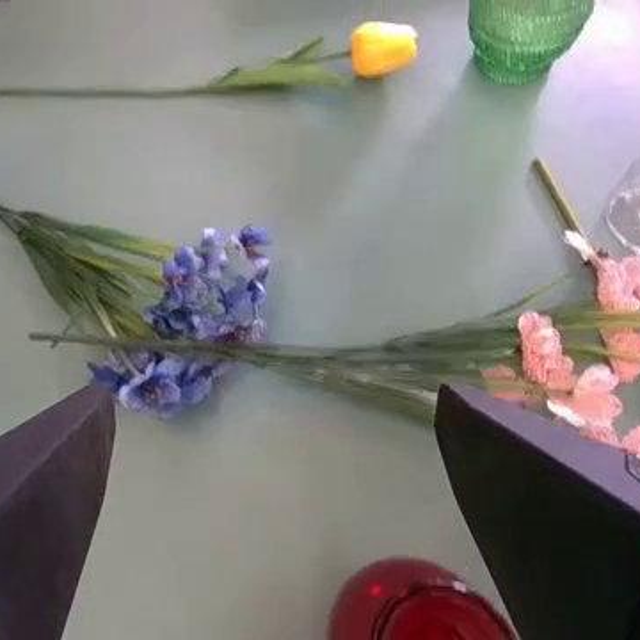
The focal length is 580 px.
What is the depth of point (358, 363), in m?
0.320
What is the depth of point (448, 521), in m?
0.277
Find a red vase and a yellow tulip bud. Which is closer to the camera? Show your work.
Red vase: at (406, 601), depth ≈ 17.6 cm
Yellow tulip bud: at (383, 47), depth ≈ 39.2 cm
Depths: 17.6 < 39.2
Closer: red vase
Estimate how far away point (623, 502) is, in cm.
6.3
